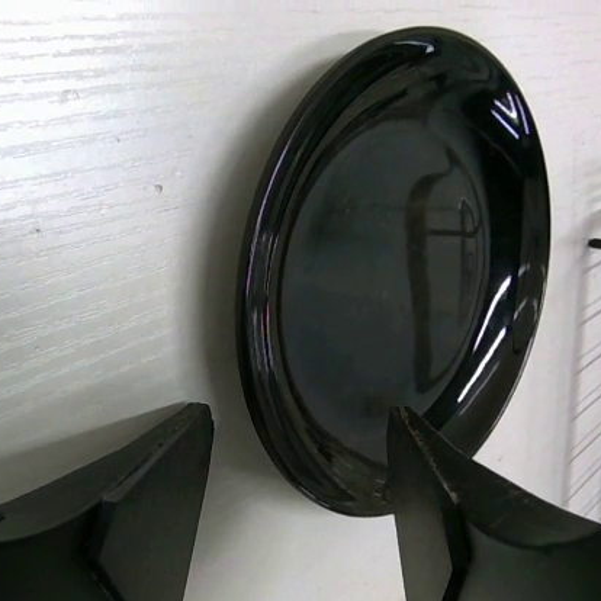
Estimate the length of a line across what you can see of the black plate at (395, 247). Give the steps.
True size ≈ 14.0 cm
Edges: (349, 512), (437, 29)
Size in the image = √((437 - 349)² + (512 - 29)²) = 491 px
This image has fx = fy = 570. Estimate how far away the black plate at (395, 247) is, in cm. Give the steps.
Distance from the camera = focal length · true size / size in the image = 570 · 14.0 / 491 = 16.3 cm
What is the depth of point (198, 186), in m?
0.139
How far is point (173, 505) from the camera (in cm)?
11.2
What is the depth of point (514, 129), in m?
0.190
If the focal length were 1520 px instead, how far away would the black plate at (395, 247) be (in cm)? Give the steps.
Distance from the camera = focal length · true size / size in the image = 1520 · 14.0 / 491 = 43.3 cm
